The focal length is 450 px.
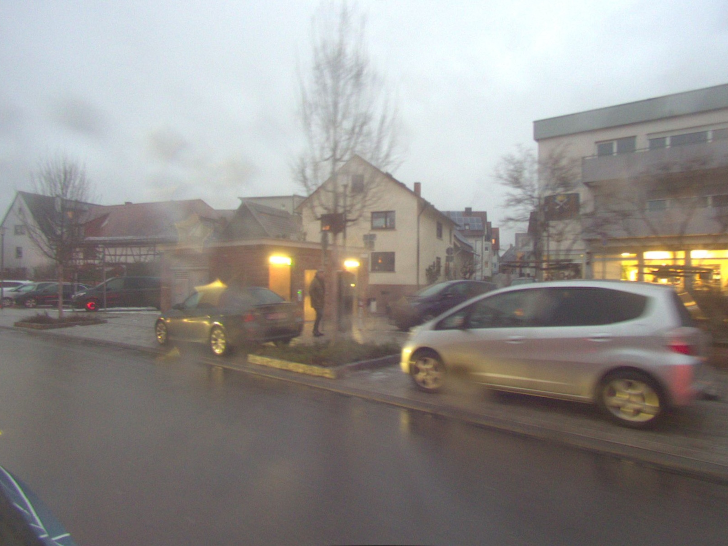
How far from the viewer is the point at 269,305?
9.55m

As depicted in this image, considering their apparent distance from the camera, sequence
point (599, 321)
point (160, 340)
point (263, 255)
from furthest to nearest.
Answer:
point (263, 255) > point (160, 340) > point (599, 321)

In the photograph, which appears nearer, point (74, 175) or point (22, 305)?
point (74, 175)

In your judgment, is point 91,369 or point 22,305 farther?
point 22,305

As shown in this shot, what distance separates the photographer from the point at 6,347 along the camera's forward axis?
38.7 ft

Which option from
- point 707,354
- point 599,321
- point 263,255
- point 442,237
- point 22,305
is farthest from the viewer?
point 442,237

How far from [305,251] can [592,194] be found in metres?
15.8

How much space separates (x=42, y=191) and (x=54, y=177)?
0.68m

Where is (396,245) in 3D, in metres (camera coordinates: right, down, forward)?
(2.12, -1.72, 29.52)

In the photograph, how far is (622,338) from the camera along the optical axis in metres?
4.59

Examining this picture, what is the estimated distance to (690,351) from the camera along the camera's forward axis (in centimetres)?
427

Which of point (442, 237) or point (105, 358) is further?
point (442, 237)

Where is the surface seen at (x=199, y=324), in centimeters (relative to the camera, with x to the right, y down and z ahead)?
(-357, 109, 1010)

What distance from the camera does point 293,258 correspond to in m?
17.0

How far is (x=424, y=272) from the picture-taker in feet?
101

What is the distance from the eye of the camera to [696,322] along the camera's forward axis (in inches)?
171

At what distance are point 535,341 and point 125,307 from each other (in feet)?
80.7

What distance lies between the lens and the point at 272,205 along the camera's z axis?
53.0 metres

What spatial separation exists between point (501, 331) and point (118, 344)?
35.1ft

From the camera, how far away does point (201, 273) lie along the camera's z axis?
60.1 feet

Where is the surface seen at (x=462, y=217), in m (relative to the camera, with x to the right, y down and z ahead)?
(16.89, -9.18, 76.56)

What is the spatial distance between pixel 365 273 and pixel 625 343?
625 inches

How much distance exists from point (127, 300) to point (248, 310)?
18814 mm
